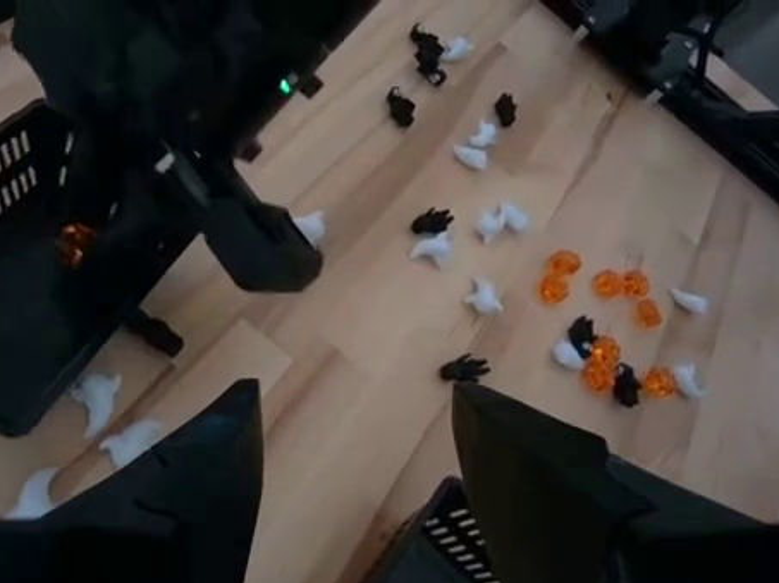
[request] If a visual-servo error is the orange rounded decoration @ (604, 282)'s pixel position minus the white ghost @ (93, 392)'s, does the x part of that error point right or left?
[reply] Right.
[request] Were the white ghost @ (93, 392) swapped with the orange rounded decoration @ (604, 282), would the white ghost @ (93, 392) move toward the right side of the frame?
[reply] Yes.
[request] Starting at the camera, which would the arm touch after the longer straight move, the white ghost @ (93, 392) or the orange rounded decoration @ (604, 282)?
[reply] The orange rounded decoration.
